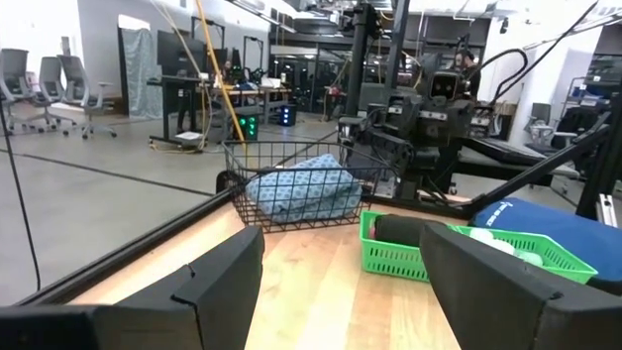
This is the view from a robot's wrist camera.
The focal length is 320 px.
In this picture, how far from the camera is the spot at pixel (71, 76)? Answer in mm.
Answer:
Close to 4829 millimetres.
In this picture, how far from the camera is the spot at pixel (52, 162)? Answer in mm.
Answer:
Close to 3610 millimetres.
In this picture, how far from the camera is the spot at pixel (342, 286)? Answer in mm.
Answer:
Close to 443 millimetres.
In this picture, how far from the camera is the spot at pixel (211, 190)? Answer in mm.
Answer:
Close to 3165 millimetres.
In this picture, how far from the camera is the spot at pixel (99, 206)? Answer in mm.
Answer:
Close to 2641 millimetres.
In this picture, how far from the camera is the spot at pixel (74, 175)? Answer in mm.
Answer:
Close to 3266 millimetres.
